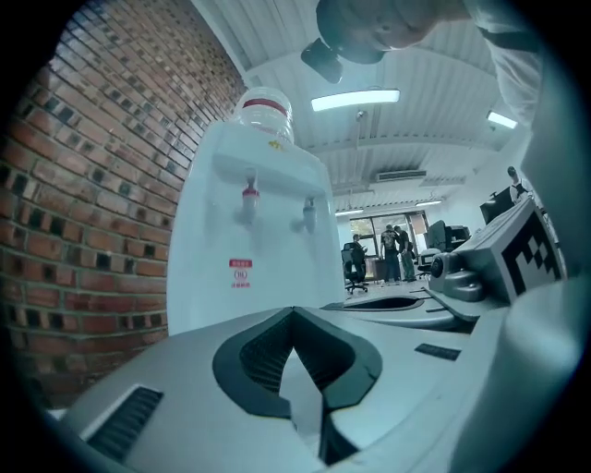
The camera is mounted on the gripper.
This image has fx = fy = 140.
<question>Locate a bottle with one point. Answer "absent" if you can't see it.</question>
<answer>[264, 113]</answer>
